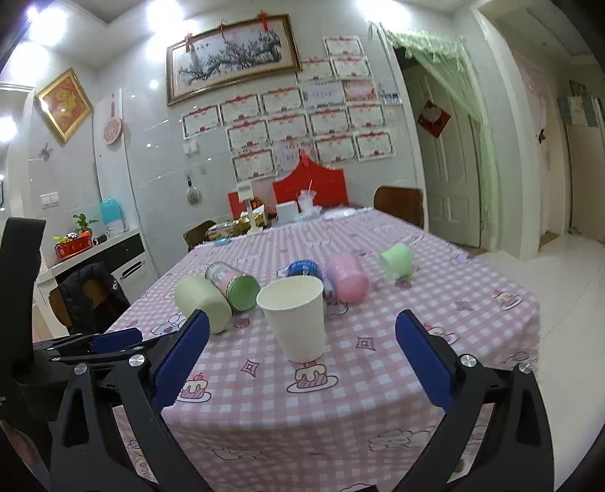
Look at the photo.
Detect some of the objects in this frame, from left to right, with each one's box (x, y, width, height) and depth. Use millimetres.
1. pale green cup: [175, 275, 57, 59], 340 mm
2. wooden chair: [183, 220, 33, 32], 1083 mm
3. green pink can: [205, 262, 56, 49], 386 mm
4. white paper cup: [257, 276, 69, 87], 219 mm
5. blue can: [287, 260, 36, 20], 366 mm
6. pink cup: [326, 254, 43, 50], 339 mm
7. wooden chair: [374, 186, 50, 42], 934 mm
8. pale green cup: [379, 243, 35, 37], 369 mm

